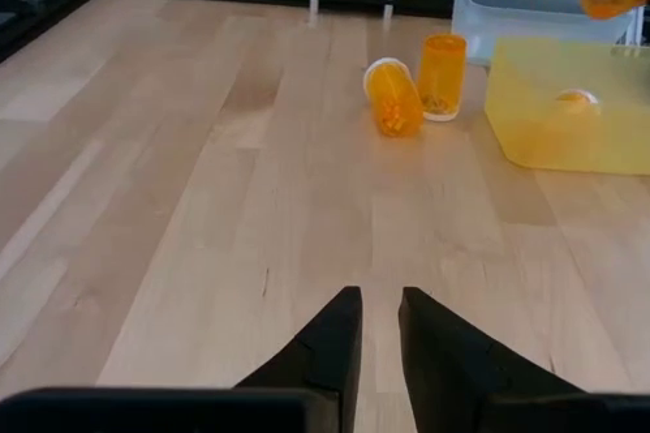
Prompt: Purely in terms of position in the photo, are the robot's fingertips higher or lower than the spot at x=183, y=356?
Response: The robot's fingertips are higher in the photo.

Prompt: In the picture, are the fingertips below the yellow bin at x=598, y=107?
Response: Yes.

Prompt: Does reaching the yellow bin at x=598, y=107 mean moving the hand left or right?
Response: Right, that's it.

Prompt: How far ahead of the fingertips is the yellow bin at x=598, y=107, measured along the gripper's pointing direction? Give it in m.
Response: Still 0.235 m.

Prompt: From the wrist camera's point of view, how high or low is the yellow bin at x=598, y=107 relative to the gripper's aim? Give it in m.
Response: The yellow bin at x=598, y=107 is 0.038 m up.

